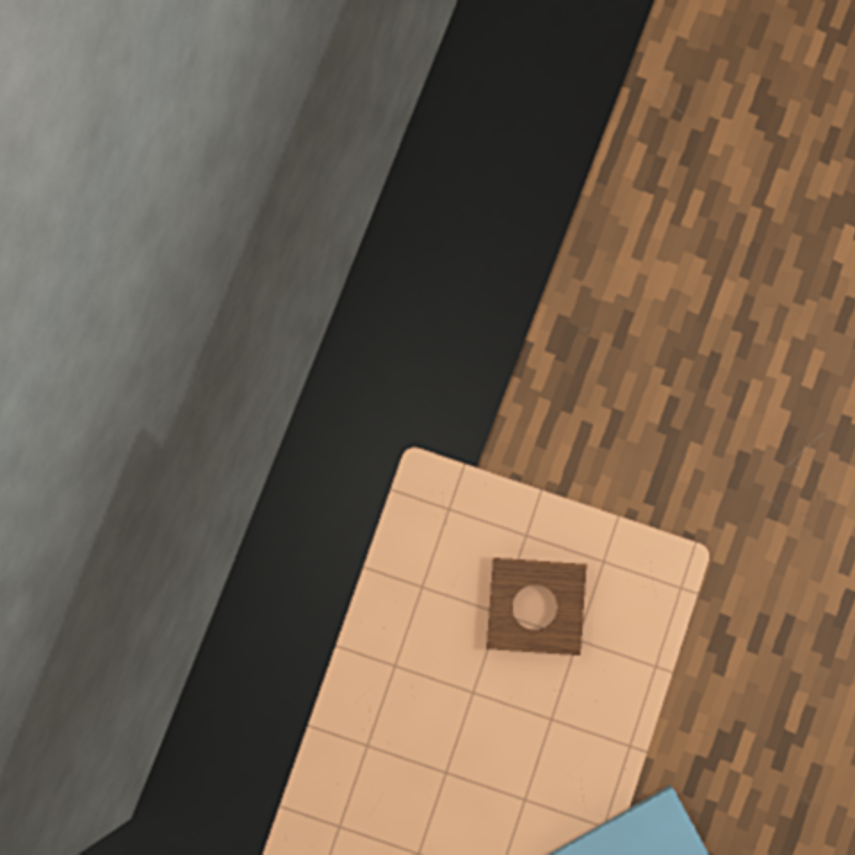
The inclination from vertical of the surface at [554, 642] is 90 deg.
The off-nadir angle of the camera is 7 deg.
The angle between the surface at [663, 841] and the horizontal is 0 deg.
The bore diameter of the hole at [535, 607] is 3.1 cm.
